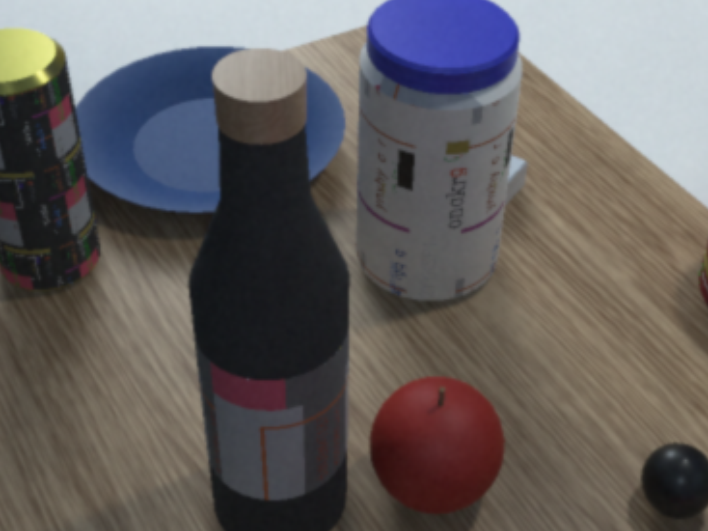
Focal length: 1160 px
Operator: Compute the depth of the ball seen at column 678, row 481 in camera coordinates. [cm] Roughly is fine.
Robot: Approximately 50 cm.
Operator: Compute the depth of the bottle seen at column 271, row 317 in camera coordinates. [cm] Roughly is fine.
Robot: Approximately 41 cm.
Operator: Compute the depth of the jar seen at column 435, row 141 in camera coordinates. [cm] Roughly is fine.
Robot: Approximately 54 cm.
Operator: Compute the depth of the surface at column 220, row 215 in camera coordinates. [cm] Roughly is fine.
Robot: Approximately 41 cm.
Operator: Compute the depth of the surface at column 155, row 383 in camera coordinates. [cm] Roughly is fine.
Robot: Approximately 58 cm.
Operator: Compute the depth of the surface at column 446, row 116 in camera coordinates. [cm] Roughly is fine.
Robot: Approximately 53 cm.
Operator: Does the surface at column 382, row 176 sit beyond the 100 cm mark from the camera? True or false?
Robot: False.
